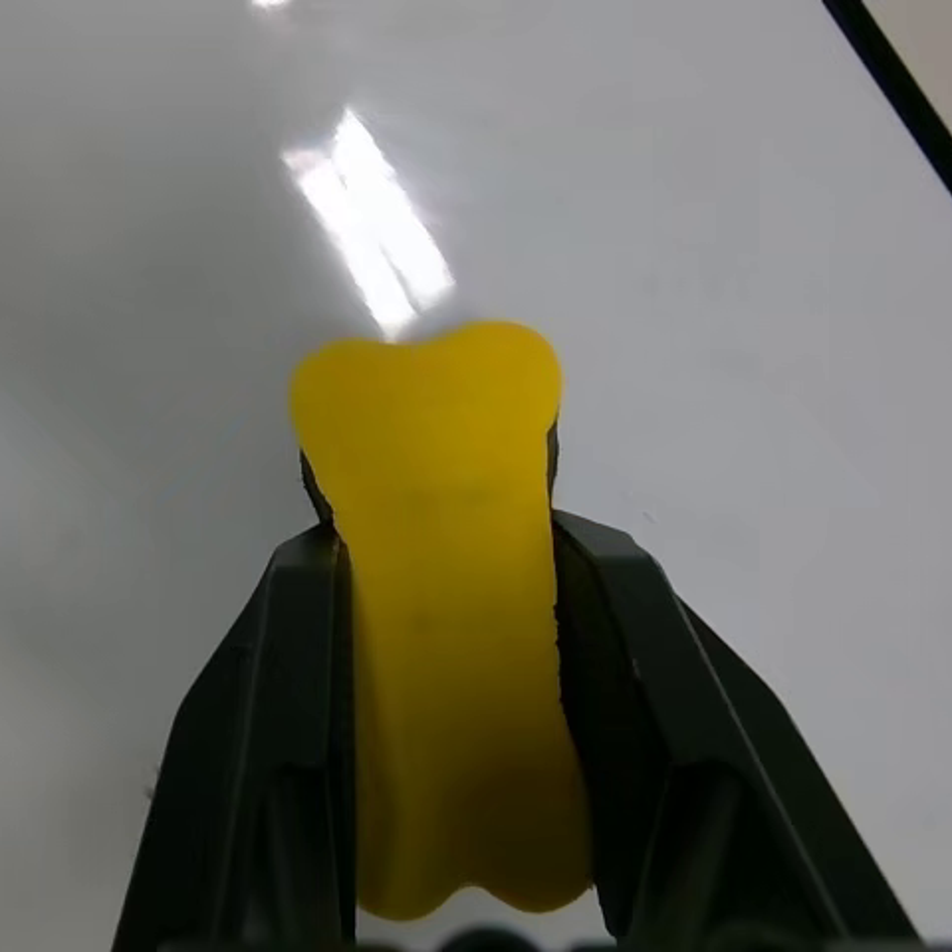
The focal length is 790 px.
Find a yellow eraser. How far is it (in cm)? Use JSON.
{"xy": [421, 435], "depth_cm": 8.8}
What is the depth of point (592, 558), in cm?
8.0
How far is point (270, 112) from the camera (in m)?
0.12
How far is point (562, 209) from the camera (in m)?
0.12
